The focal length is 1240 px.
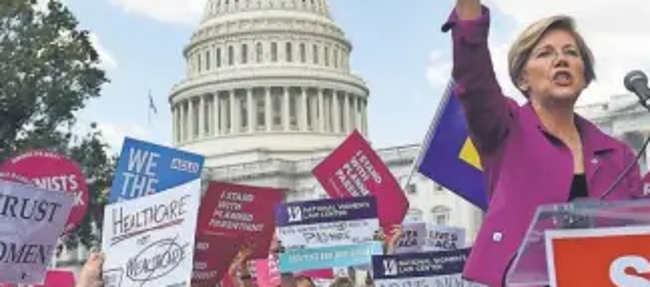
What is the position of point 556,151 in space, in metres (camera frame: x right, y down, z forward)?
(0.56, 0.02, 2.98)

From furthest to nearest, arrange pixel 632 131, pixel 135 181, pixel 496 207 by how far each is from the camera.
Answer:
pixel 632 131, pixel 135 181, pixel 496 207

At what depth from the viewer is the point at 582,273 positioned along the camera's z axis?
213cm

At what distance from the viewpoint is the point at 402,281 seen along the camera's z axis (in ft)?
24.4

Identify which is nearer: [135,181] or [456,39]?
[456,39]

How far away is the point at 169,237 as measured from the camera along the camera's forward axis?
233 inches

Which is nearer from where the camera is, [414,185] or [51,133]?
[51,133]

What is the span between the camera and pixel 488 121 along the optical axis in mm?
2941

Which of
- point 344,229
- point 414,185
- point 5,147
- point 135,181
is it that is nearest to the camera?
point 135,181

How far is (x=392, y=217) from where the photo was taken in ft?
38.7

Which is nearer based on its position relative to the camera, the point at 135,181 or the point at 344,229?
the point at 135,181

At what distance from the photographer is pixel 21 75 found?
28.7 m

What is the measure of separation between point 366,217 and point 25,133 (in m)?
20.4

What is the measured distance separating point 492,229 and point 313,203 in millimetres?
7663

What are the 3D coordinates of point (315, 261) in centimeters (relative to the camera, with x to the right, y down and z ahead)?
(-8, 100, 1042)

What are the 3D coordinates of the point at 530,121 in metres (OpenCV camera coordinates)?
(0.50, -0.05, 3.03)

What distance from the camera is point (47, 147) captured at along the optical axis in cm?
2932

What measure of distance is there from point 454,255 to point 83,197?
2992mm

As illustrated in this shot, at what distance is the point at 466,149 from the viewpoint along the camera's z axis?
6218 mm

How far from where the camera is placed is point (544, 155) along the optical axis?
297cm

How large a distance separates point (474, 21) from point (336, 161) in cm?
868

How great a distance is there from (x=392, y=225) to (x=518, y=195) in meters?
8.88

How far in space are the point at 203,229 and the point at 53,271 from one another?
173 centimetres
